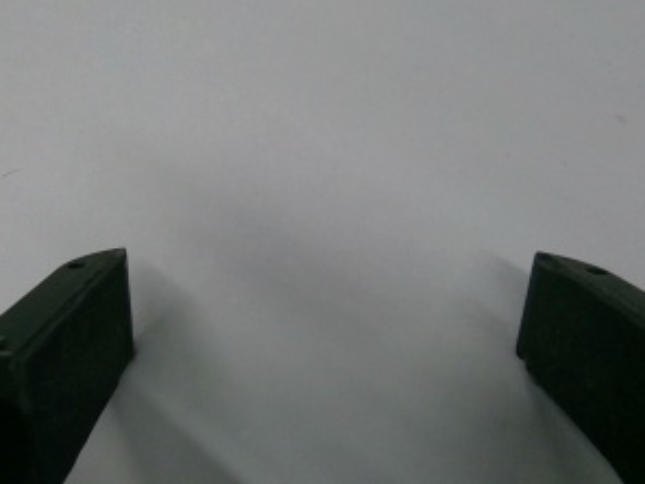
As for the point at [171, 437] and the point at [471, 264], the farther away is the point at [471, 264].
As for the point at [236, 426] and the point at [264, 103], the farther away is the point at [264, 103].
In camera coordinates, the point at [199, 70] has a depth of 13.6 cm.
